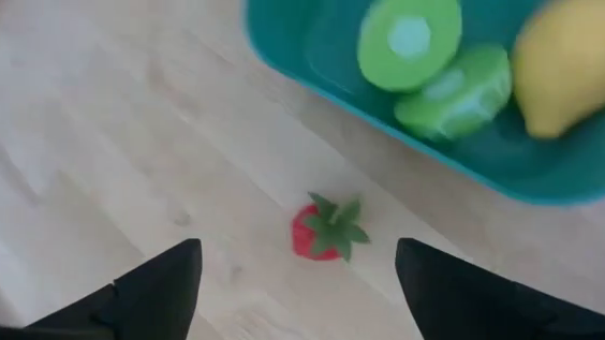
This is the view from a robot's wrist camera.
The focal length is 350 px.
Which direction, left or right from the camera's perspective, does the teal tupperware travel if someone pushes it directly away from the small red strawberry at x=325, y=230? Right
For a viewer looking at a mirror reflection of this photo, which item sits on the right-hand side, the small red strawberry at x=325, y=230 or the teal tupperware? The small red strawberry
